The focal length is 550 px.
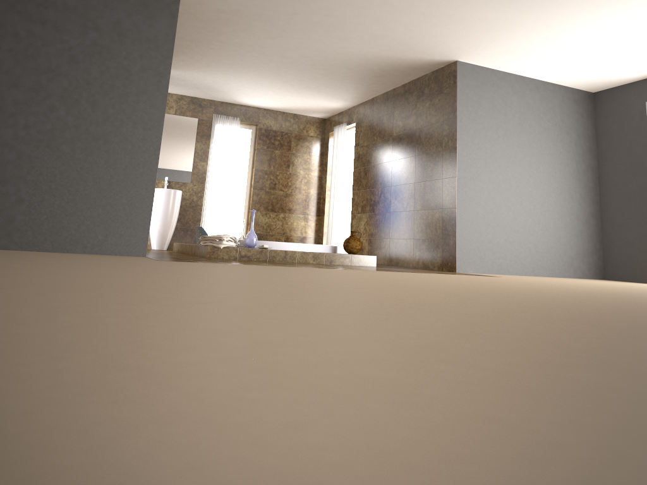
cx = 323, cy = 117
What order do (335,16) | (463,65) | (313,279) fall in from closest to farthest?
1. (313,279)
2. (335,16)
3. (463,65)

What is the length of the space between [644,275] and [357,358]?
6974mm

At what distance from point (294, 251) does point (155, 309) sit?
15.8ft

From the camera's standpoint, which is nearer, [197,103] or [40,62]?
[40,62]

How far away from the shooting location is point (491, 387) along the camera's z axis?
0.71 m

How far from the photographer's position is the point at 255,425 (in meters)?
0.50

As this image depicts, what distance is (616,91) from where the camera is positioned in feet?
23.8

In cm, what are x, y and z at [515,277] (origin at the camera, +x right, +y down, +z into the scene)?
(197, 165, 562)

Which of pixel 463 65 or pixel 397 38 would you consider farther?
pixel 463 65

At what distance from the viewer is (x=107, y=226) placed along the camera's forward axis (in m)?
4.69

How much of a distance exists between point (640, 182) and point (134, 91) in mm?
5995

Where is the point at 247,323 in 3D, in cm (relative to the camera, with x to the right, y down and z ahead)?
(-16, 44, 115)

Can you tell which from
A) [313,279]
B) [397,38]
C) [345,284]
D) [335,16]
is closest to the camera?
[345,284]

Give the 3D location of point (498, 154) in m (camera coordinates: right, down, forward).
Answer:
(2.14, 0.46, 6.66)

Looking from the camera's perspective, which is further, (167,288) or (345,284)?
(345,284)

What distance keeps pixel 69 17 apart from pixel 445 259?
4.68 metres

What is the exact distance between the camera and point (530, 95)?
23.2ft

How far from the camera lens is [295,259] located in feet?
19.6

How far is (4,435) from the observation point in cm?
44

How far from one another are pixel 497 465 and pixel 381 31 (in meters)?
5.66

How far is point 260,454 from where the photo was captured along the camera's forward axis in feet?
1.43

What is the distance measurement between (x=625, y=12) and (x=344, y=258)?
383cm

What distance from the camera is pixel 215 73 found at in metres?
7.79
